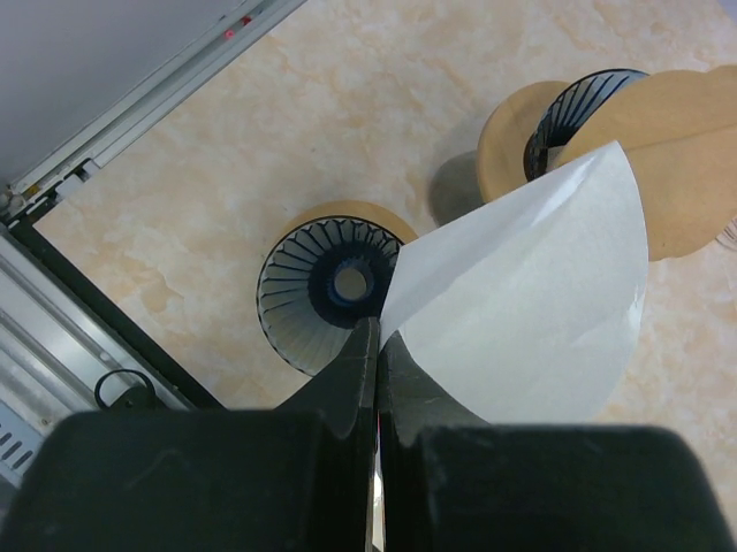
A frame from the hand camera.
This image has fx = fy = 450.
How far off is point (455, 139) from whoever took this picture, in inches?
Approximately 17.6in
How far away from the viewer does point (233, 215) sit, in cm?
Approximately 39.9cm
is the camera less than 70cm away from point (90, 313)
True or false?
True
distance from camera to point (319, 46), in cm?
Approximately 42.2cm
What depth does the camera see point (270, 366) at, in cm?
Approximately 40.0cm
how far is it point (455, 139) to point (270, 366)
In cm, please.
Approximately 28.1cm
